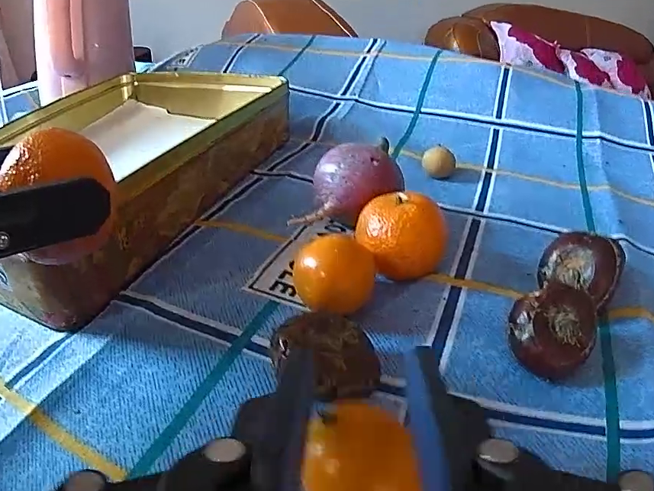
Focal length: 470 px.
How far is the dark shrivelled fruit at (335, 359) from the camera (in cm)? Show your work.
Physical size ≈ 4.1 cm
Edge pixels: (285, 322), (376, 389)
Size in the image = √((376 - 285)² + (389 - 322)²) = 113 px
Depth = focal length · physical size / size in the image = 470 · 4.1 / 113 = 17.1 cm
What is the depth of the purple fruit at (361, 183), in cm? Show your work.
Physical size ≈ 5.0 cm
Edge pixels: (313, 186), (404, 182)
Size in the image = √((404 - 313)² + (186 - 182)²) = 91 px
Depth = focal length · physical size / size in the image = 470 · 5.0 / 91 = 25.8 cm
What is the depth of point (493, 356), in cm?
18.9
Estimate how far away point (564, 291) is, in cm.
18.0
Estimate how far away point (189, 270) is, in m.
0.230
